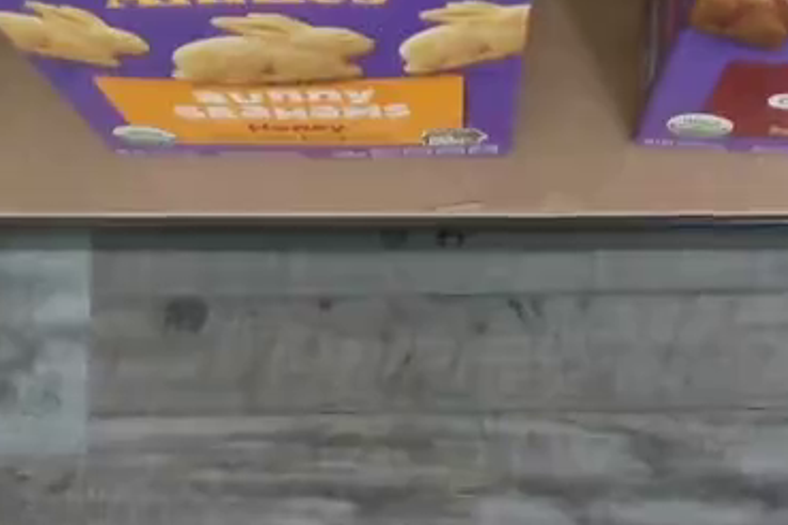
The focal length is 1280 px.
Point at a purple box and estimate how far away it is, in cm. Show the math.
Position in the image: (208, 28)
Edges: (3, 28), (526, 28)
Size in the image = 526 - 3 = 523 px
True size ≈ 13.4 cm
Depth = focal length · true size / size in the image = 1280 · 13.4 / 523 = 32.8 cm
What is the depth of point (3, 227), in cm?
47.4
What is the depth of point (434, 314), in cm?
51.1
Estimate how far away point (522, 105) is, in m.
0.446
